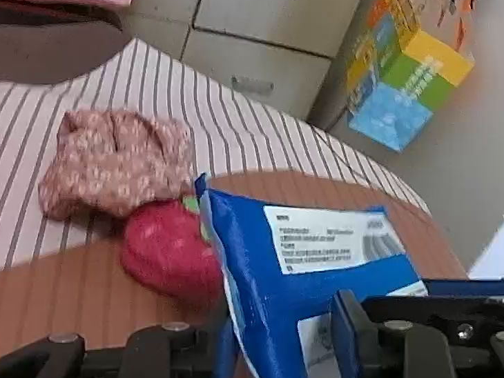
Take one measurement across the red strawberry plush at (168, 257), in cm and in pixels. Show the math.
Real span ≈ 4.9 cm
Opposite edges: (149, 204), (185, 303)
Span in pixels = √((185 - 149)² + (303 - 204)²) = 105 px
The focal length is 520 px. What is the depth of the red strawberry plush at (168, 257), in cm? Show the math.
Distance = focal length · real span / span in pixels = 520 · 4.9 / 105 = 24.3 cm
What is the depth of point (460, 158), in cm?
74.8
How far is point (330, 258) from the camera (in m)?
0.168
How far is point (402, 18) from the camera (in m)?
0.758
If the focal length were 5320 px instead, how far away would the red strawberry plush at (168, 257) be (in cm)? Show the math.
Distance = focal length · real span / span in pixels = 5320 · 4.9 / 105 = 248.3 cm
